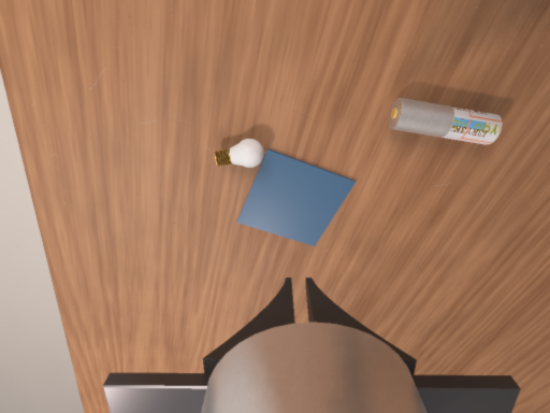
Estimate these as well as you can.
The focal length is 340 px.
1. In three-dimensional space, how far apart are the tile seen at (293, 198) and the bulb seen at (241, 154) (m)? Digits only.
0.065
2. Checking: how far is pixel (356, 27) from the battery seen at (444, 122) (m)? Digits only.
0.083
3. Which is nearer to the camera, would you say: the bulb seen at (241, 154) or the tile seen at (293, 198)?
bulb
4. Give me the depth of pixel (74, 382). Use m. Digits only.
2.032
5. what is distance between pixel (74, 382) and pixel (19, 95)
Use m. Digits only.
2.359
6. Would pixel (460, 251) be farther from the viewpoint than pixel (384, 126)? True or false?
True
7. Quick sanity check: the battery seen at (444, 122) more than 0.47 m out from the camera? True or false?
False
